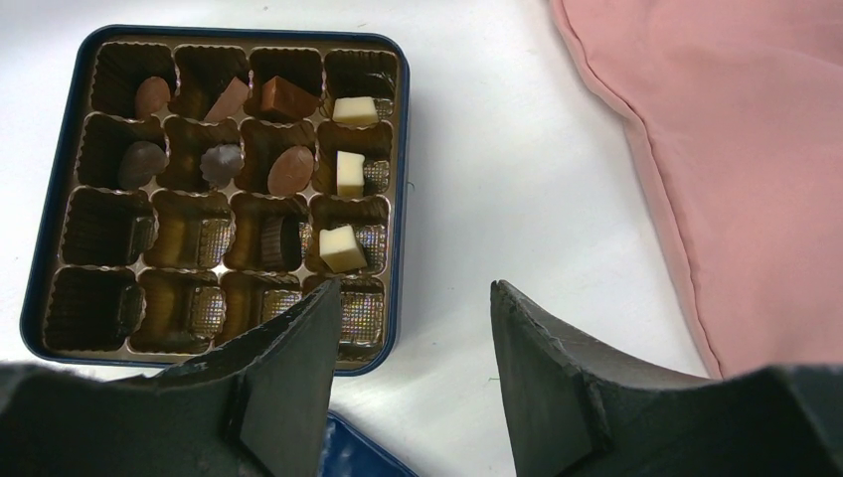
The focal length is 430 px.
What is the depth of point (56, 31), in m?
0.30
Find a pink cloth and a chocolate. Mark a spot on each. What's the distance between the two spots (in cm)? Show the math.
Pink cloth: at (715, 72), depth ~ 26.9 cm
Chocolate: at (285, 99), depth ~ 25.5 cm
Offset across the image ~ 26.8 cm
Depth offset = 26.9 - 25.5 = 1.4 cm
Distance = sqrt(offset across the image**2 + depth offset**2) = sqrt(26.8**2 + 1.4**2) = 26.8 cm
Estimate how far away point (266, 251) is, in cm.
24.8
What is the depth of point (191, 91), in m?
0.25
